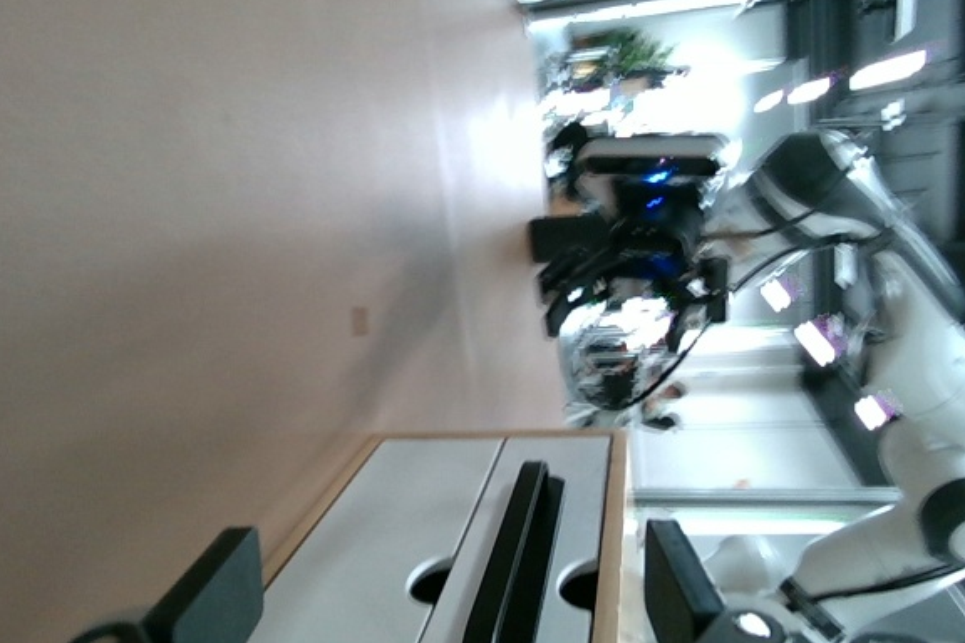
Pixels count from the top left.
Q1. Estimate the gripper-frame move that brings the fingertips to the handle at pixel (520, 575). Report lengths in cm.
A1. The fingertips need to go 2.2 centimeters right, 10.3 centimeters down and 16.8 centimeters forward.

